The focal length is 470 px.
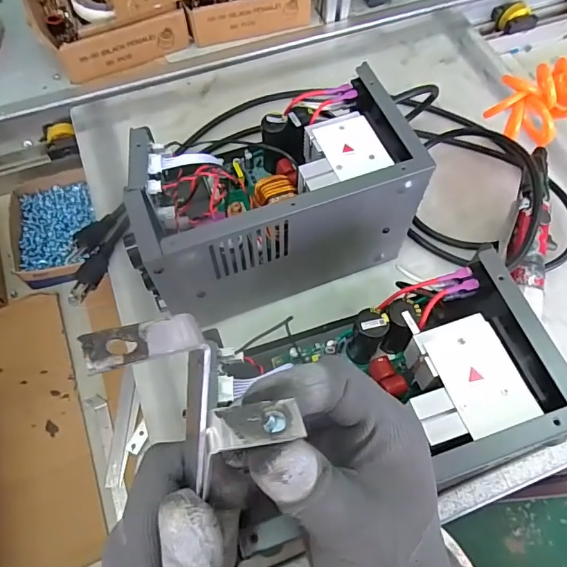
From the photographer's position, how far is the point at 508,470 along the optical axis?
16.46 inches

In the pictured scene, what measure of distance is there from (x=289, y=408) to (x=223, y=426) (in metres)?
0.024

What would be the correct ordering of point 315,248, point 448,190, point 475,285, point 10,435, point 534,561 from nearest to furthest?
point 475,285, point 315,248, point 10,435, point 448,190, point 534,561

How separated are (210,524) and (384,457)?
0.246ft

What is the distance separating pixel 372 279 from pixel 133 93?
42.3cm

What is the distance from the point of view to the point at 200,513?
0.178 metres

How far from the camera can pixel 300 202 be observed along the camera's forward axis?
376mm

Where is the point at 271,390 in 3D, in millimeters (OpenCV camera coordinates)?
(-5, 41, 179)

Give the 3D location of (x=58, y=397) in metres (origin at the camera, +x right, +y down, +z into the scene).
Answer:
(-0.254, 0.129, 0.527)

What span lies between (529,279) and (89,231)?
469 mm

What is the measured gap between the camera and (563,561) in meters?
1.023

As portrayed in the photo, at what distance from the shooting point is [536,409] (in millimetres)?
305

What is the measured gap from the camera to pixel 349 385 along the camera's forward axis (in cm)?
19.7

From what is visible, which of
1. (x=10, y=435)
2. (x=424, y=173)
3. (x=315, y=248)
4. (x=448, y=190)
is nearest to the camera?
(x=424, y=173)

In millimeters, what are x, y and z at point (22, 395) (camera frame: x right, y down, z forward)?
(-295, 127, 527)

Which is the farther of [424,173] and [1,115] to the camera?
[1,115]

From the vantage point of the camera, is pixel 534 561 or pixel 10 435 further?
pixel 534 561

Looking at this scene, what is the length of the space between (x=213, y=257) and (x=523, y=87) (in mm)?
371

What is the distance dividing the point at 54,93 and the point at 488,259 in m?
0.596

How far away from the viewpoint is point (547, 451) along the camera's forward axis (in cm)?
42.7

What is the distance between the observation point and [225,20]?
0.654m

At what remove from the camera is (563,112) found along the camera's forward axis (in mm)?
497

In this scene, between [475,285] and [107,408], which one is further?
[107,408]
